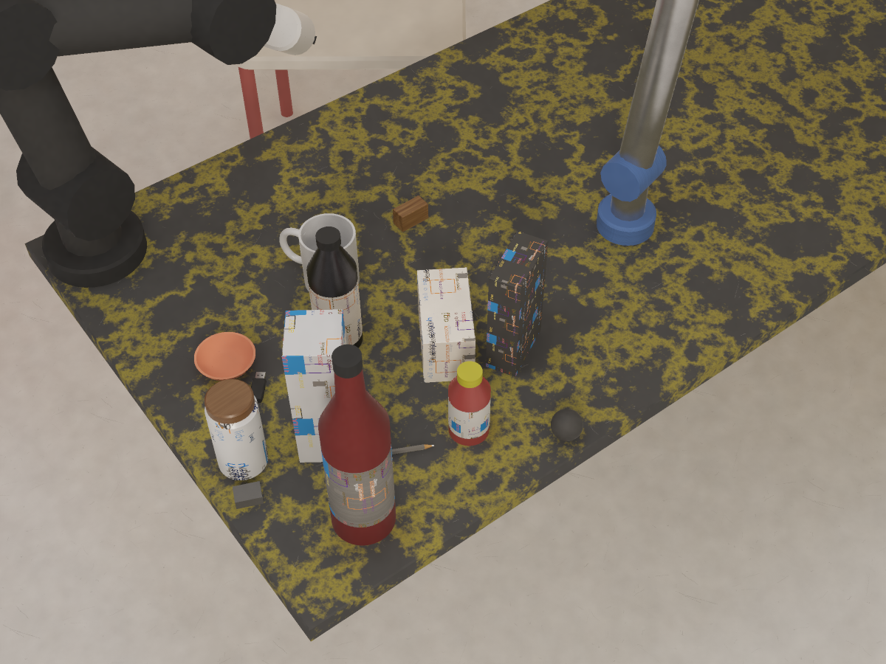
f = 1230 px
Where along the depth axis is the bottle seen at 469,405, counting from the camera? roughly 1.44 m
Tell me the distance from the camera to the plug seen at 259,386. roughly 1.56 m
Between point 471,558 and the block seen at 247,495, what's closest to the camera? the block seen at 247,495
